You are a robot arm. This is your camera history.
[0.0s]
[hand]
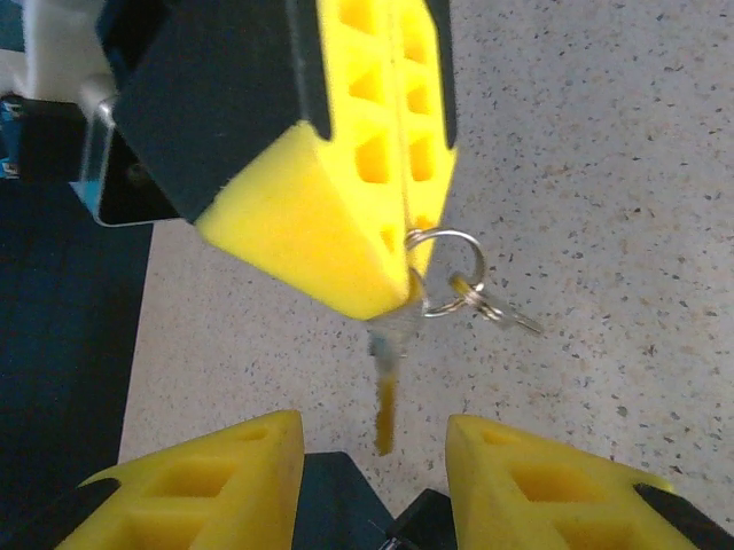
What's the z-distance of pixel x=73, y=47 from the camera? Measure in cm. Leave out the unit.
12
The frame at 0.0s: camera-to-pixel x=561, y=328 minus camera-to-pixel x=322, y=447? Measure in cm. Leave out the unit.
-8
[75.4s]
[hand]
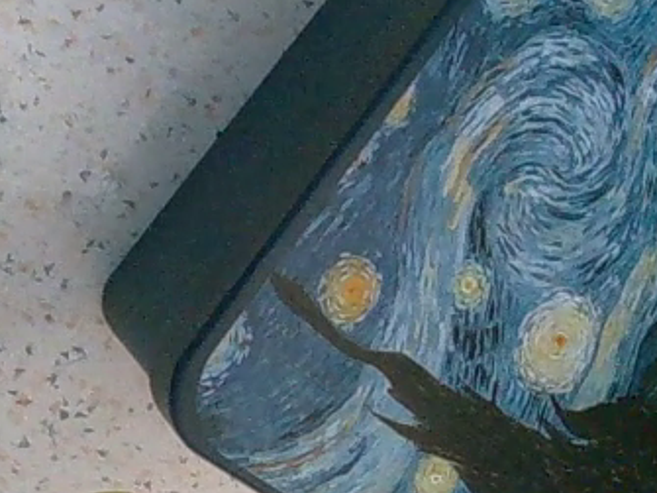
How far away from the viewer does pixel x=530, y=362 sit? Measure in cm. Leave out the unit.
16
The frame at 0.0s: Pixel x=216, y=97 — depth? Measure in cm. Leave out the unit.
7
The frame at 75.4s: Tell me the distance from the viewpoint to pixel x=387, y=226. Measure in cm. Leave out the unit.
14
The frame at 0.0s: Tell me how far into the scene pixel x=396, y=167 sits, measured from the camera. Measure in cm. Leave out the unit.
8
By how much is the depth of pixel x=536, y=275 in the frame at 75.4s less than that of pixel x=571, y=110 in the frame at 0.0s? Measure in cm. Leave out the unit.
4
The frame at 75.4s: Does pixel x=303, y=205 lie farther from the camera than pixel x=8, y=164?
No
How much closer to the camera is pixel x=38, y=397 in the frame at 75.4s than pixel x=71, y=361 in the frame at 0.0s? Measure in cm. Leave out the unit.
29
